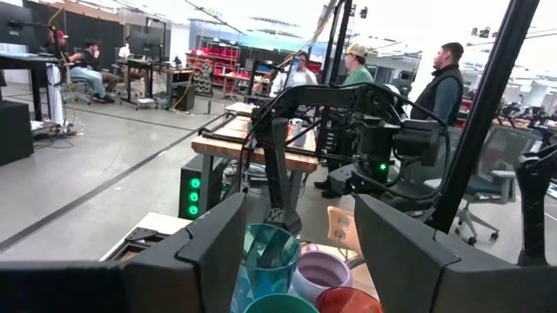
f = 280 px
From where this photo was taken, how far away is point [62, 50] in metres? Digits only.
3.60
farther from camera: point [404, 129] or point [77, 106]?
point [77, 106]
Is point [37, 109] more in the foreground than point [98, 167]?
No
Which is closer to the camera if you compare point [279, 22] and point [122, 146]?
point [122, 146]
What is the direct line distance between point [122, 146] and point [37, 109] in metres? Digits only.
1.13
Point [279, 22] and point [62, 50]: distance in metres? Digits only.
3.38
